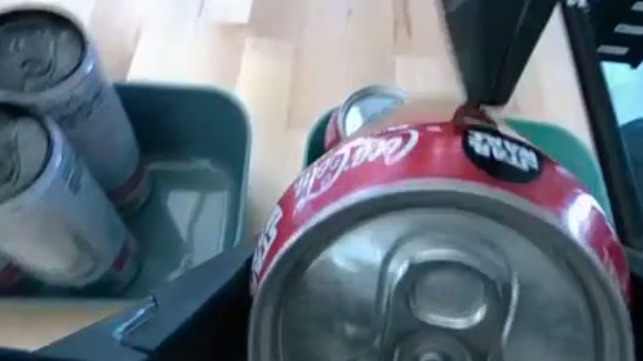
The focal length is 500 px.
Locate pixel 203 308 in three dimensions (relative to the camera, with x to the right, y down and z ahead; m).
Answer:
(-0.017, 0.018, 0.074)

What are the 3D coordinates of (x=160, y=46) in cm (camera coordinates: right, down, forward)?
(-14.3, -12.0, 45.6)

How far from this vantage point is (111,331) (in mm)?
67

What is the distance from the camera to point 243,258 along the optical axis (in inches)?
3.63

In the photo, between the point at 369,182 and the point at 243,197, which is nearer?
the point at 369,182

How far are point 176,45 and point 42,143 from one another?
0.25 meters

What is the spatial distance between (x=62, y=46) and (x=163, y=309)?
0.734ft

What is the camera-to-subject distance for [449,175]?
7.4cm

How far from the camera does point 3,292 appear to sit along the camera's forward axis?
12.68 inches

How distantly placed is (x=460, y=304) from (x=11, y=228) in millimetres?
221

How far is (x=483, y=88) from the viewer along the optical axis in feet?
0.54

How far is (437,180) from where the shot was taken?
0.07m

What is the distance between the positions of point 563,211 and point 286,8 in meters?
0.46

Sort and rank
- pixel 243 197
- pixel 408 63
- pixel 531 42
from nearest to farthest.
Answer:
1. pixel 531 42
2. pixel 243 197
3. pixel 408 63

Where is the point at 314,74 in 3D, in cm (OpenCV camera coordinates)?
(-0.5, -9.7, 45.5)

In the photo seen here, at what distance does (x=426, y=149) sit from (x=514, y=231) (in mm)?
19

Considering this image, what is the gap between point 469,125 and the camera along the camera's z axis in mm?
86

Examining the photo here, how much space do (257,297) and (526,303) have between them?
0.04m

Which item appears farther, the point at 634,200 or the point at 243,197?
the point at 634,200

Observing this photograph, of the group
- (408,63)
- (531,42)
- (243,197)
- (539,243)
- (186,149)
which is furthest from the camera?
(408,63)

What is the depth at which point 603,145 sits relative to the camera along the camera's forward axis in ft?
1.45

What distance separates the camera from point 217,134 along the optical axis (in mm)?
369

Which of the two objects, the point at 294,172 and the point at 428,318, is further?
the point at 294,172
